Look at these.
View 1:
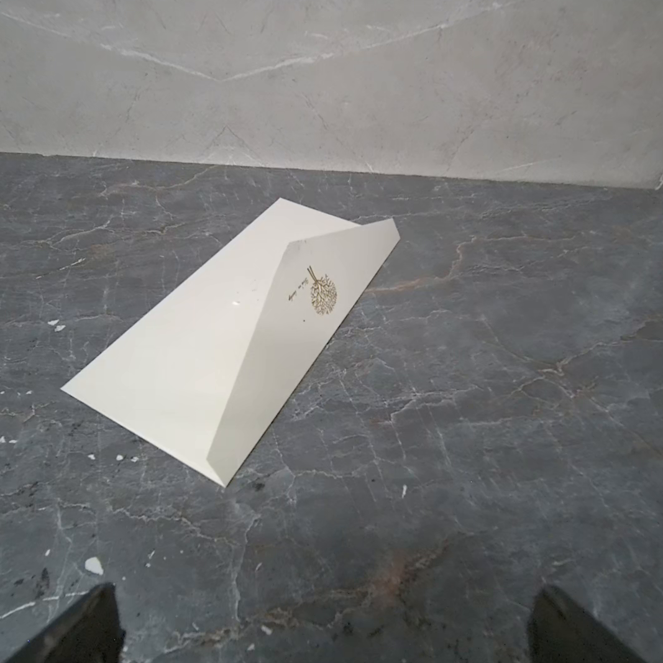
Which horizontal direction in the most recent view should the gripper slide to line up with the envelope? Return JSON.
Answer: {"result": "left"}
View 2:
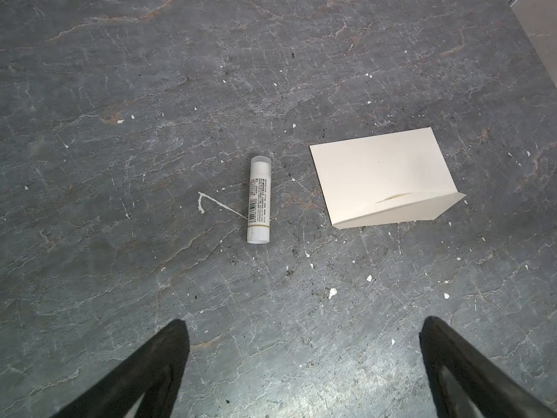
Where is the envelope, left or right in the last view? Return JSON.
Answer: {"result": "right"}
